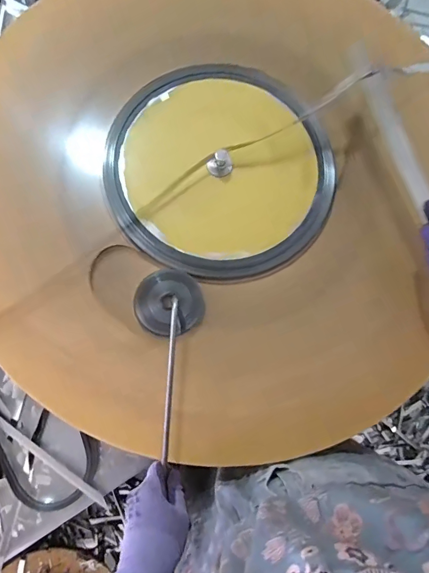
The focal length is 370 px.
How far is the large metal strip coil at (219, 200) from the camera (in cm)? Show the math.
Edges: (102, 175), (337, 177)
Real size: about 34.7 cm
Size in the image = sqrt((337 - 102)^2 + (177 - 175)^2) = 235 px
Depth = focal length * real size / size in the image = 370 * 34.7 / 235 = 54.6 cm
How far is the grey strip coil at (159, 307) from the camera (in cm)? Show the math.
Edges: (133, 304), (205, 304)
Real size: about 10.0 cm
Size in the image = 205 - 133 = 72 px
Depth = focal length * real size / size in the image = 370 * 10.0 / 72 = 51.4 cm
